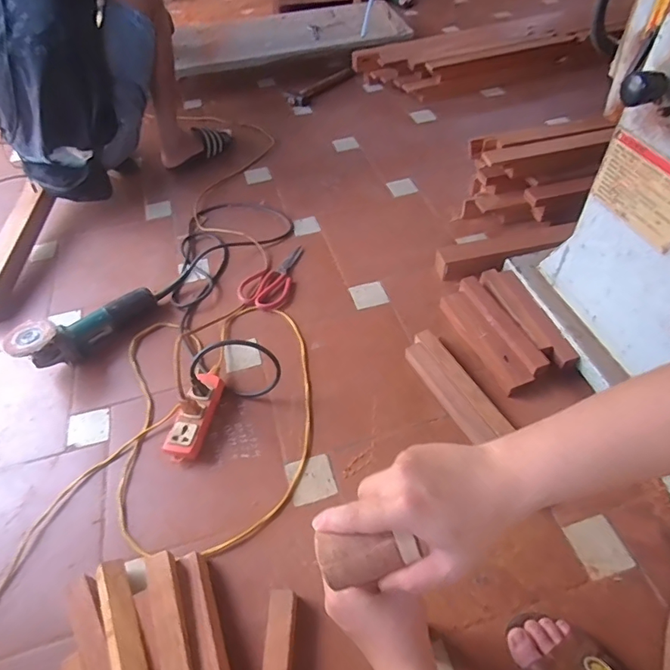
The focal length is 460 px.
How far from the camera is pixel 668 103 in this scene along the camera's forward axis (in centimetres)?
57.8

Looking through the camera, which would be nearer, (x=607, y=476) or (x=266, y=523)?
(x=607, y=476)

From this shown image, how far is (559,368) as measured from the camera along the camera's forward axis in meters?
0.845

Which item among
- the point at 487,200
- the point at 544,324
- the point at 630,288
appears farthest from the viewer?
the point at 487,200

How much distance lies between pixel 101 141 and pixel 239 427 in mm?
886

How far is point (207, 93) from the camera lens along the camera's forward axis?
194.1cm

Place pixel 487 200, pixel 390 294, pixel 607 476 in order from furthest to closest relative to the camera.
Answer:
pixel 487 200 > pixel 390 294 > pixel 607 476

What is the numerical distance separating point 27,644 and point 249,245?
88.7 cm

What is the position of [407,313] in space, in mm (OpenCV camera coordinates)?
(159, -47, 1011)

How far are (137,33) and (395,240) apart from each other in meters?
0.875

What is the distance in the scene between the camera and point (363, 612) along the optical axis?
383mm

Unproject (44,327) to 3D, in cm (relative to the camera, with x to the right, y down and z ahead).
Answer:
(-57.8, -1.4, 91.7)

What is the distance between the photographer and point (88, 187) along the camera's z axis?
1.268 metres

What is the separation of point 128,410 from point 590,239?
2.984 feet

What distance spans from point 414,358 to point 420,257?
336 millimetres

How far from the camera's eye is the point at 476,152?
1196mm

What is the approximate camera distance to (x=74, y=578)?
69.6 cm

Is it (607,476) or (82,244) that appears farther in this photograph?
(82,244)

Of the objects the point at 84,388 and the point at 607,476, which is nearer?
the point at 607,476

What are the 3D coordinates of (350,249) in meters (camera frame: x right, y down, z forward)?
(0.040, -0.220, 1.180)

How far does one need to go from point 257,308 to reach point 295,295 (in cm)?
9.4

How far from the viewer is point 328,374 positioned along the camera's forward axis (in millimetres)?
922

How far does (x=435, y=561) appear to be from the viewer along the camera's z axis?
0.334 m
